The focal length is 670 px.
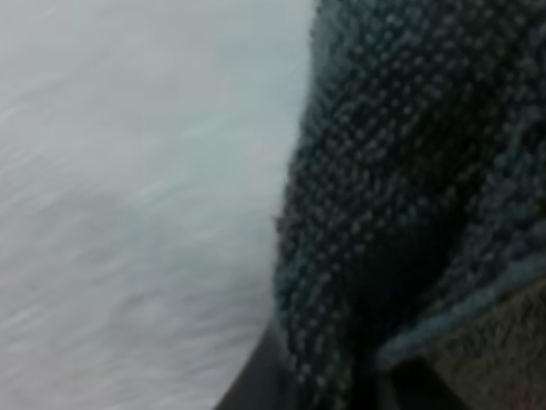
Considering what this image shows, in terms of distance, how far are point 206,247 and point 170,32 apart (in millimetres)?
100

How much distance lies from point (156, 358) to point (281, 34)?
0.492ft

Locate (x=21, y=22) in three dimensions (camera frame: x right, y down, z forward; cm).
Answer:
(-11.5, -8.4, 31.6)

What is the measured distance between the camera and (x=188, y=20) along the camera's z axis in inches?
12.14

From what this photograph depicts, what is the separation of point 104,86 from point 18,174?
0.054 meters

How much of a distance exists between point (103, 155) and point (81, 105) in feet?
0.085

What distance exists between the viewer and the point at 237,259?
282 mm

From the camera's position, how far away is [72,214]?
0.293 meters

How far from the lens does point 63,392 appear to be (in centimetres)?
27.8

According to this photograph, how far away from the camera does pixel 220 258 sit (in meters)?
0.283

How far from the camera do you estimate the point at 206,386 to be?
272 mm

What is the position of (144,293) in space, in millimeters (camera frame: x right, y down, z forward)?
(-53, 37, 283)

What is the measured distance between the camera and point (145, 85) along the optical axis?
0.303 metres

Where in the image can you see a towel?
[418, 153]

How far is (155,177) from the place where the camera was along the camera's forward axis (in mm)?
294
